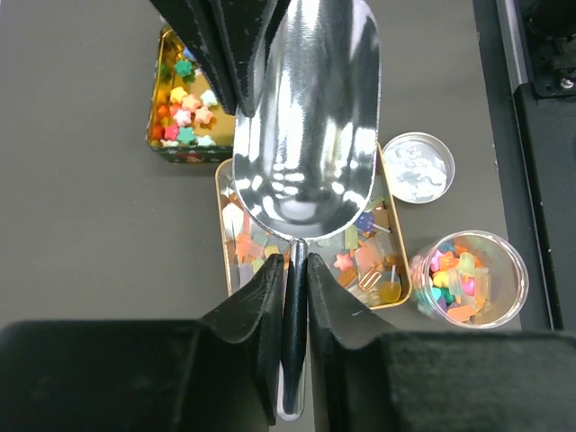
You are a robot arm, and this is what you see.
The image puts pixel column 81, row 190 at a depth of 46 centimetres.
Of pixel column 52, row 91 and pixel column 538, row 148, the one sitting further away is pixel column 52, row 91.
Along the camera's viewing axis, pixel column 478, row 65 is 44 centimetres out.
